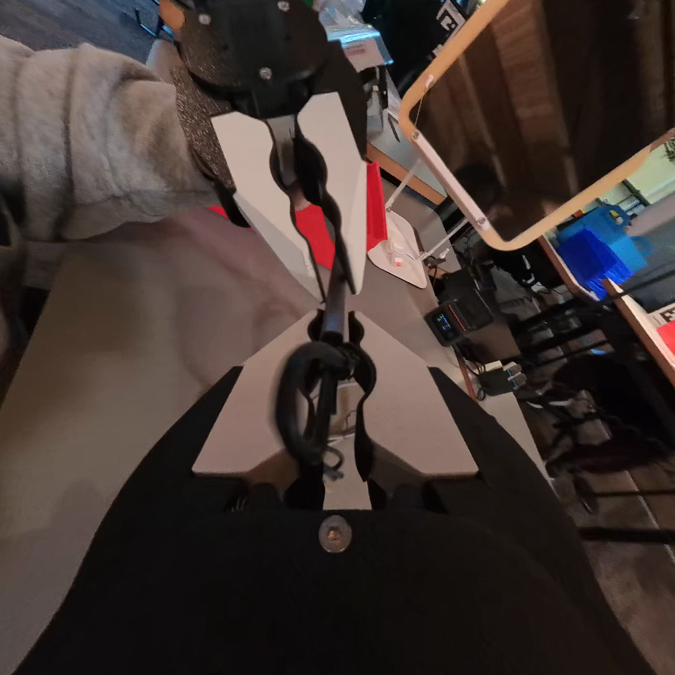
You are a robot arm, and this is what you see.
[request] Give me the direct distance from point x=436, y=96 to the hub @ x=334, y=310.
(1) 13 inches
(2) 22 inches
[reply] (2)
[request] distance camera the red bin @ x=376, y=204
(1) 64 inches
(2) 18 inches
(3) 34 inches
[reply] (2)
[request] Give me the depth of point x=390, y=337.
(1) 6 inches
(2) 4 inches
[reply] (2)
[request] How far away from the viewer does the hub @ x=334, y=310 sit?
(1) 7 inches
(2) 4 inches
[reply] (2)
